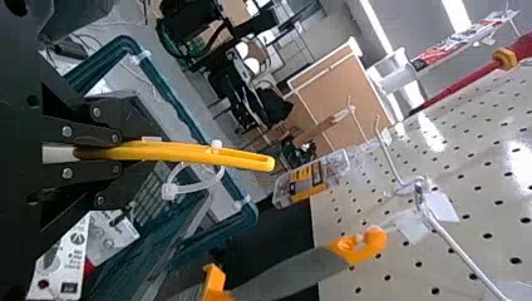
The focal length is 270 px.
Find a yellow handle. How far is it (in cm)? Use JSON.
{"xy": [343, 247], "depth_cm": 16.5}
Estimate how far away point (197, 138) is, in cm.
24.2
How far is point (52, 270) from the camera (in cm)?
29.4
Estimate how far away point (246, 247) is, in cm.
58.3
